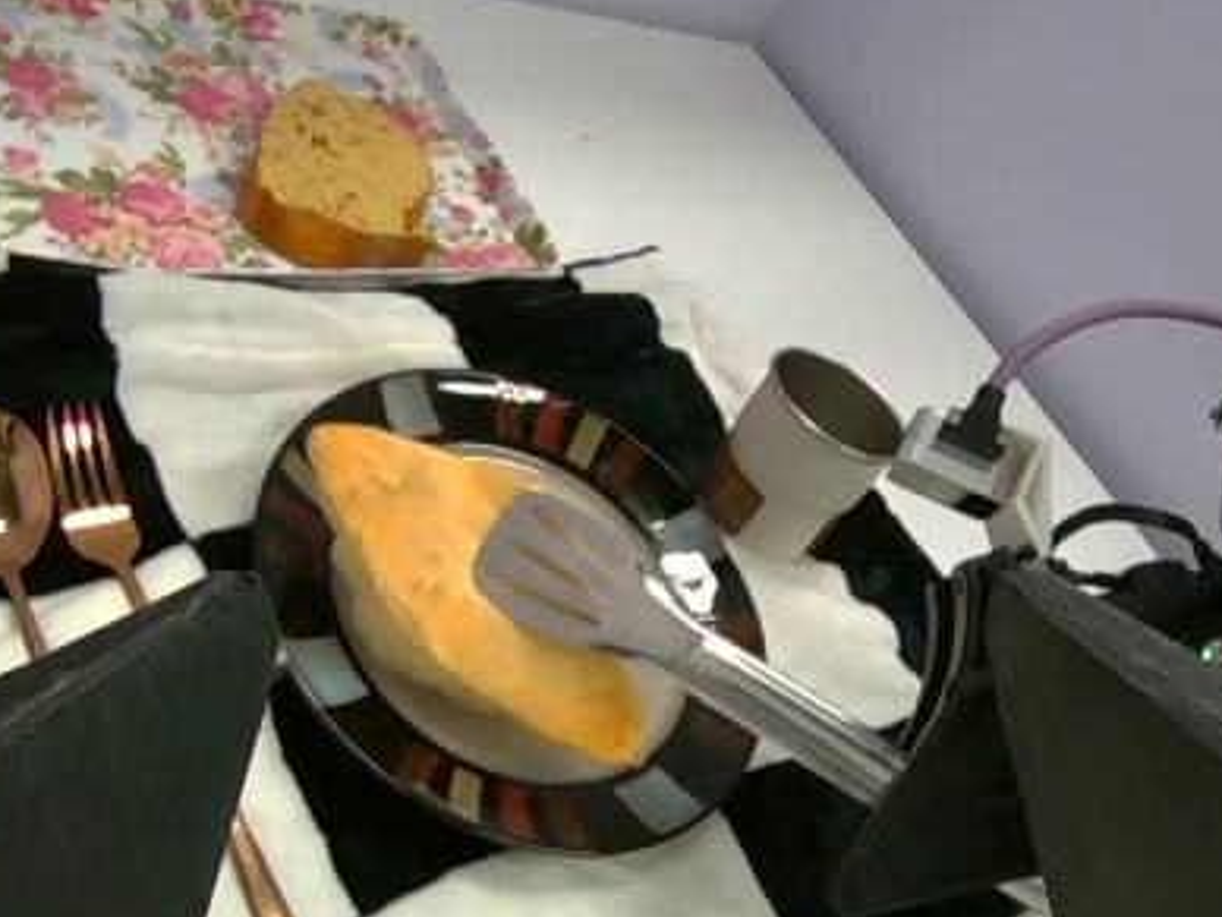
**Question:** If the camera pans steadily, which direction, left or right, keeps the cup in view the longest?
a) right b) left
**Answer:** a

**Question:** To centre the cup in a zoomed-in view, which direction should the image itself be dragged, left or right?
a) left b) right
**Answer:** a

